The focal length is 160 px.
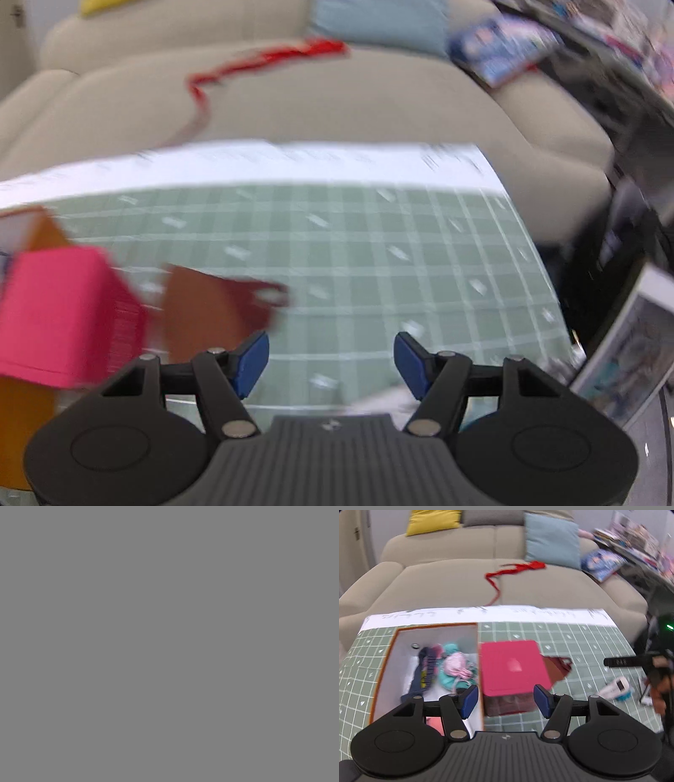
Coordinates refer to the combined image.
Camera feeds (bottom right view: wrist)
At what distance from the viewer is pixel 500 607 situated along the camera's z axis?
0.61 meters

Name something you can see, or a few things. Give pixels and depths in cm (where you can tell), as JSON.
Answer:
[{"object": "dark blue elastic band", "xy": [425, 671]}, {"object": "red ribbon", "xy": [513, 570], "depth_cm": 80.3}, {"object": "counter", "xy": [579, 644], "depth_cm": 51.1}, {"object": "yellow cushion", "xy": [433, 520]}, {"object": "beige sofa", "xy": [445, 581], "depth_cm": 74.7}, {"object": "light blue cushion", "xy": [552, 542], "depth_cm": 93.1}]

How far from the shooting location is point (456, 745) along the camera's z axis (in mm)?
51

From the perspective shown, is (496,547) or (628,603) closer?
(628,603)

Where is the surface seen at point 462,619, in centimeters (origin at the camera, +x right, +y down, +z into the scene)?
(-15.6, -9.6, 54.8)

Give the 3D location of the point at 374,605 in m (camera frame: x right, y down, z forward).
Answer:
(-0.706, -0.222, 0.611)

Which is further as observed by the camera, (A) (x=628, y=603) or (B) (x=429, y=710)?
(A) (x=628, y=603)

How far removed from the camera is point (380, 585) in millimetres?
716

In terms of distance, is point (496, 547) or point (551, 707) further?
point (496, 547)

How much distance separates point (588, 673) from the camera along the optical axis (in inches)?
17.04

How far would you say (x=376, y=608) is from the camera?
59.1 cm

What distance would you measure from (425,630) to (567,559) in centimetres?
108.2

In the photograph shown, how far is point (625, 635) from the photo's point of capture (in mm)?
823

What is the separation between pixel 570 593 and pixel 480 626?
1.736 feet

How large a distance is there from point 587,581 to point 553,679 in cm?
86.1

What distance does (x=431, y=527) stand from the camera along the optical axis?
85.6 cm

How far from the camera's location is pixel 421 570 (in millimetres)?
864

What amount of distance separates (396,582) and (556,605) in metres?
0.94
